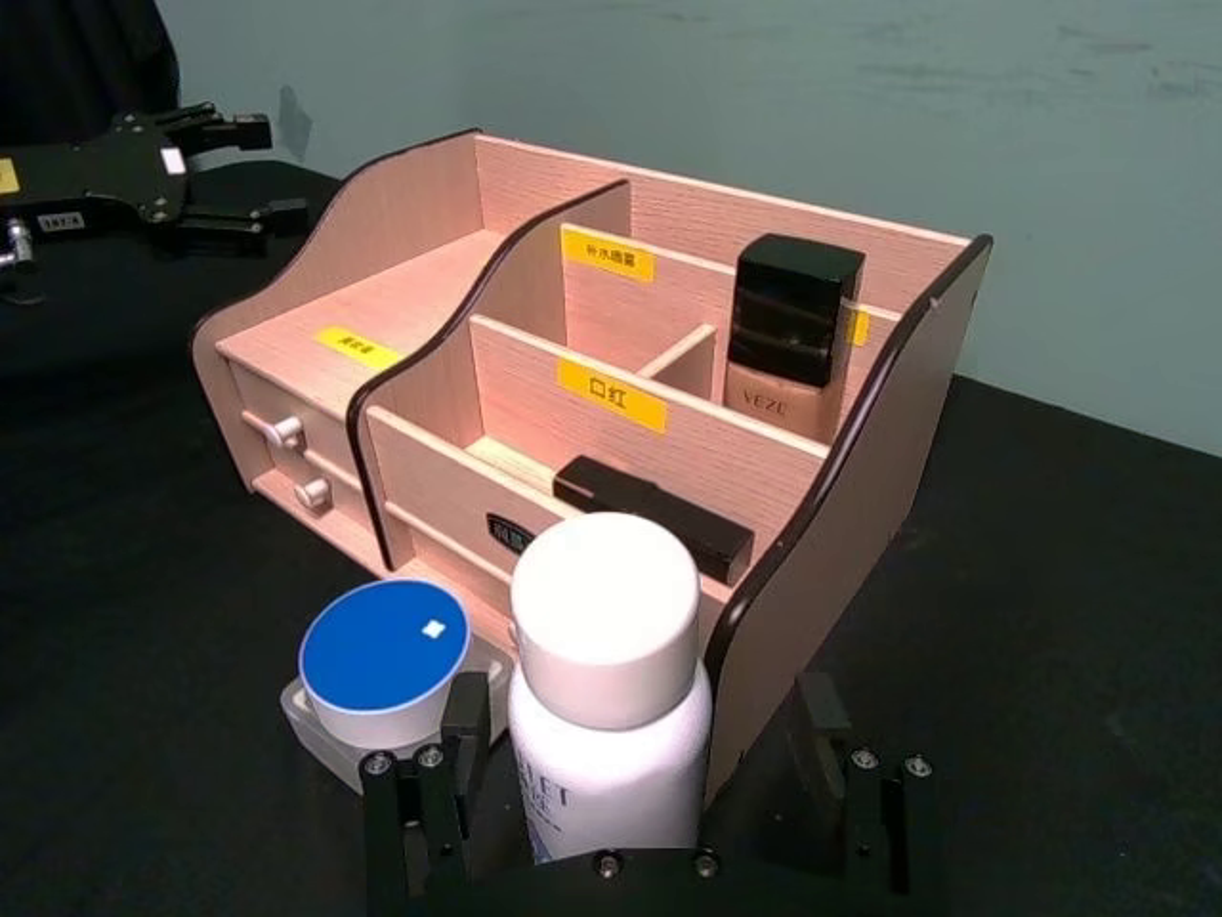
Grasp planning: width of the white cap at 604,593? Measure in cm. Digits only. 3.3
How far from the camera would you say the white cap at 604,593 is? Measure in cm. Digits only. 14.0
